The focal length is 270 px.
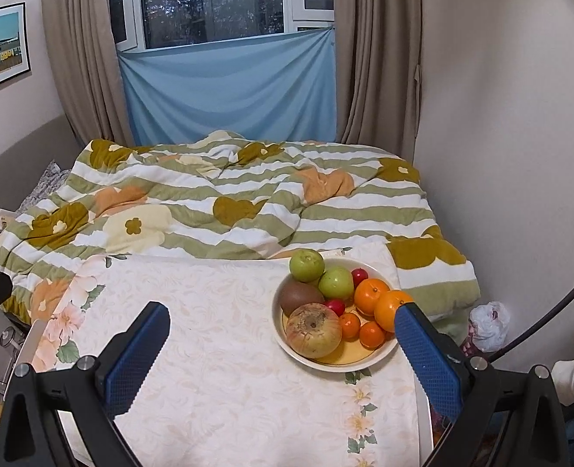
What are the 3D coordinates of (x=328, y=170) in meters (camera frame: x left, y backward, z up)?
(-0.175, -1.091, 0.263)

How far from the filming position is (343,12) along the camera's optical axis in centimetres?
93.3

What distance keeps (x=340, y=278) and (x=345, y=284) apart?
11 mm

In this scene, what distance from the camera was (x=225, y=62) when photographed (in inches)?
49.90

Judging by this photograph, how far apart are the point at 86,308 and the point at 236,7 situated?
5.072 feet

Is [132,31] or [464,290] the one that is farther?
[132,31]

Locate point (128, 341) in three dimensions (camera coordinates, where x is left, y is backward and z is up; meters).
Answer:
(0.055, -0.076, -0.038)

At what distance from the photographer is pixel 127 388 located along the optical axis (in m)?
0.07

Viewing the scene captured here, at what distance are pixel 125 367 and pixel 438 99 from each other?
1.31 metres

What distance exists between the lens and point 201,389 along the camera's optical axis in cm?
30.7

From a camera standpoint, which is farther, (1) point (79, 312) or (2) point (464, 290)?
(2) point (464, 290)

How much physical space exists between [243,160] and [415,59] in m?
1.02

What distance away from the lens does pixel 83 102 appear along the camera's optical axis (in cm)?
114.1

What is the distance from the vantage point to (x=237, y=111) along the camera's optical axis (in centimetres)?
146.1

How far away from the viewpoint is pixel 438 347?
7.6cm

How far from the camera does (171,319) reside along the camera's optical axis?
15.42 inches

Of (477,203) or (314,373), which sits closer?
(314,373)

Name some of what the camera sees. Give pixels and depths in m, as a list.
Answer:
- white floral cloth (237, 390): 0.308 m
- brown kiwi (300, 297): 0.374 m
- big yellowish-brown apple (314, 330): 0.308 m
- white plastic bag (491, 324): 0.588 m
- striped flowered quilt (215, 194): 0.918 m
